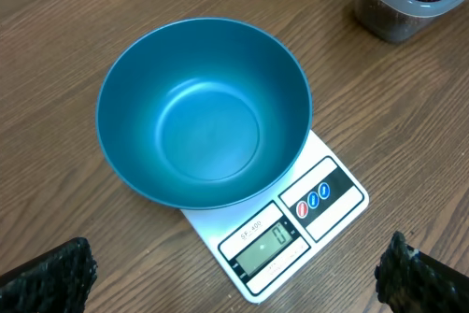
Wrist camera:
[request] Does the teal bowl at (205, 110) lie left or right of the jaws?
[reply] left
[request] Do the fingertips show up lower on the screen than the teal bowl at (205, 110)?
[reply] yes
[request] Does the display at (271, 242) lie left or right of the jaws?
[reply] right
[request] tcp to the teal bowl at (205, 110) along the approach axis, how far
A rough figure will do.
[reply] 0.22 m
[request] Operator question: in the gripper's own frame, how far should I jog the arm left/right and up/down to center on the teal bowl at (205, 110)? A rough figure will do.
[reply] left: 0.04 m, then down: 0.03 m
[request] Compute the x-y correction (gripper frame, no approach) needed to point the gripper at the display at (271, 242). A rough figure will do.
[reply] right: 0.03 m, then down: 0.13 m
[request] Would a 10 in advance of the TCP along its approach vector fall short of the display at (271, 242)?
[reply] no
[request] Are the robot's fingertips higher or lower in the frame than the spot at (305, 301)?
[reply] higher
